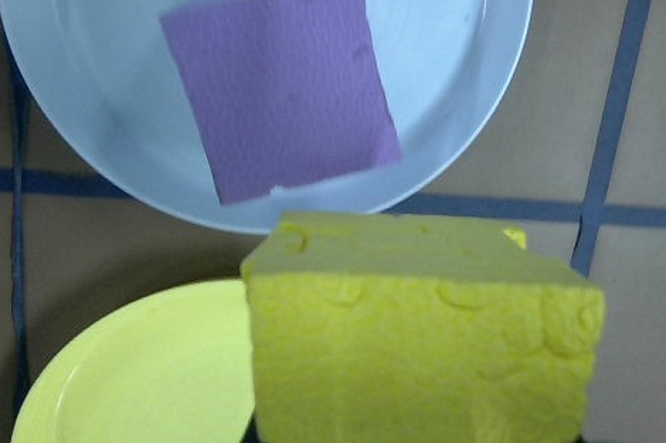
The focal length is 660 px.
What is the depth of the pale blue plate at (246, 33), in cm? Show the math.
Physical span ≈ 20.4 cm
Opposite edges: (6, 33), (526, 33)
Apparent span = 526 - 6 = 520 px
Distance = focal length · physical span / apparent span = 660 · 20.4 / 520 = 25.9 cm
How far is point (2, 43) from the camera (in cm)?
26.5
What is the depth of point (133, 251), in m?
0.294
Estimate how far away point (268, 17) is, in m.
0.266
